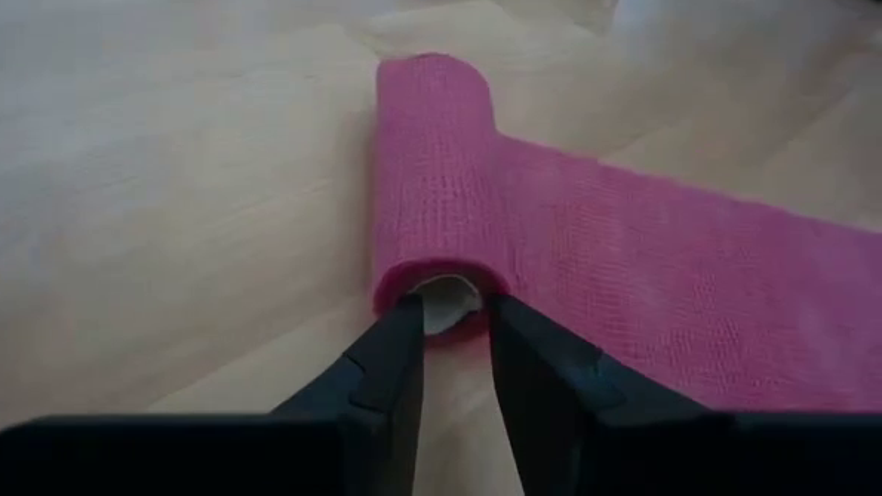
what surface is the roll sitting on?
Light wood-look surface
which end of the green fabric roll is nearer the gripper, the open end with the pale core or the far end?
The open end with the pale core is nearer, but the fabric is pink, not green.
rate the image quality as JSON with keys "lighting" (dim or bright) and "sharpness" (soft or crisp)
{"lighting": "dim", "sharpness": "soft"}
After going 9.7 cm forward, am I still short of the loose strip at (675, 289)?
No
